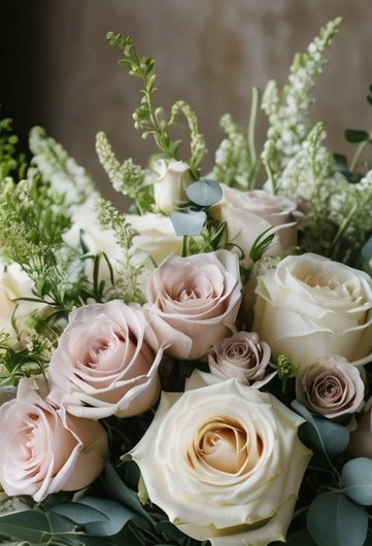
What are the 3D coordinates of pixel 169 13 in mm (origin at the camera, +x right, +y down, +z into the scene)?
(-23, -370, 1722)

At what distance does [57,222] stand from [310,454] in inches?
11.7

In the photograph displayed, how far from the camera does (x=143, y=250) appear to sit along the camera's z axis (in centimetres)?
92

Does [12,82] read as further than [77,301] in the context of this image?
Yes

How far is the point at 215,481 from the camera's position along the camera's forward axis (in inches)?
31.4

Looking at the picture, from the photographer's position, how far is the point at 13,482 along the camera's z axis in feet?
2.75

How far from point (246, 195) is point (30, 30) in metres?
0.88

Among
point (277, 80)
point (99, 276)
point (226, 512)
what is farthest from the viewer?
point (277, 80)

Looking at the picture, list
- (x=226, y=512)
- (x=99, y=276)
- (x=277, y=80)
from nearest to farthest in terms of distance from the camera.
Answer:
1. (x=226, y=512)
2. (x=99, y=276)
3. (x=277, y=80)

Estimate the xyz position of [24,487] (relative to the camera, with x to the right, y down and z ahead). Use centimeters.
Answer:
(-12, 16, 84)

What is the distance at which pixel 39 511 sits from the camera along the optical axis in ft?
2.89

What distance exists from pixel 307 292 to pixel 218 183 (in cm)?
13

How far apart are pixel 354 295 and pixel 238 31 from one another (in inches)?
36.5

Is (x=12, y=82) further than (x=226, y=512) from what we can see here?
Yes

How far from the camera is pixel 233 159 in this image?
1.06 m

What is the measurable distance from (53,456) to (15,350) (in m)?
0.11

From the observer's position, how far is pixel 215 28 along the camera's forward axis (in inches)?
67.8

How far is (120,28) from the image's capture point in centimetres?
172

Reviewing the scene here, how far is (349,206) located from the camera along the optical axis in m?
0.99

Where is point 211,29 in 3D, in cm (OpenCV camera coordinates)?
(4, -35, 172)

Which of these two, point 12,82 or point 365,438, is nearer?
point 365,438

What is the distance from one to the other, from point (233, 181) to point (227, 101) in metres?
0.67

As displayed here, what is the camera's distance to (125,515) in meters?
0.86
